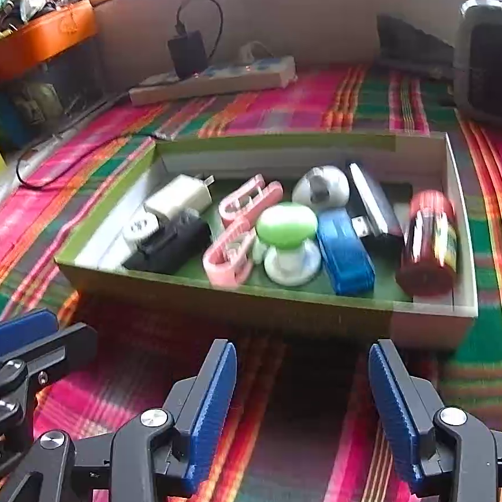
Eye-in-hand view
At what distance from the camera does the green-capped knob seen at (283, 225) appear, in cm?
18.6 cm

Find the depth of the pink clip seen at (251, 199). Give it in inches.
9.2 in

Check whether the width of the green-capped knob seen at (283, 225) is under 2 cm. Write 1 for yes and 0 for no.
0

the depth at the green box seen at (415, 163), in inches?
9.6 in

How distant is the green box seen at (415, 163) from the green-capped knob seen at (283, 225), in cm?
12.1 cm

